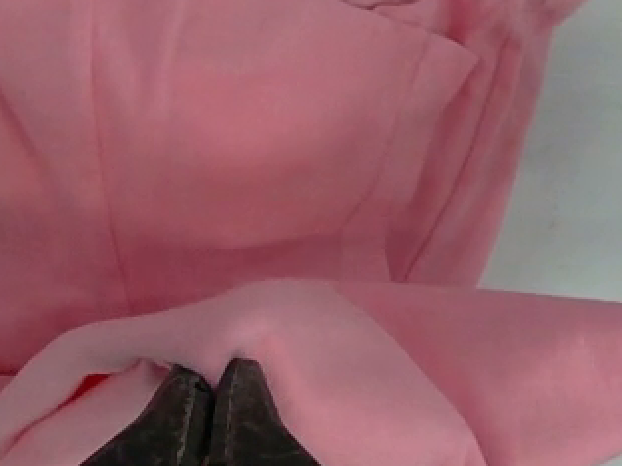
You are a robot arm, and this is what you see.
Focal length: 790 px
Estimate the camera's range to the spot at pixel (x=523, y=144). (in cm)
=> It's 37.4 cm away.
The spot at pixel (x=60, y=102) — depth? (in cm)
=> 24.1 cm or so.
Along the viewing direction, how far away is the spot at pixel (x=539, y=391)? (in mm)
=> I'd estimate 222 mm.
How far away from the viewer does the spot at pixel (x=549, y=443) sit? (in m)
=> Roughly 0.220 m.
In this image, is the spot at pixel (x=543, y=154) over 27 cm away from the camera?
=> Yep
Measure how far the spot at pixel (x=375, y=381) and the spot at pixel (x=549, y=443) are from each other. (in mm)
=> I'd say 72 mm.
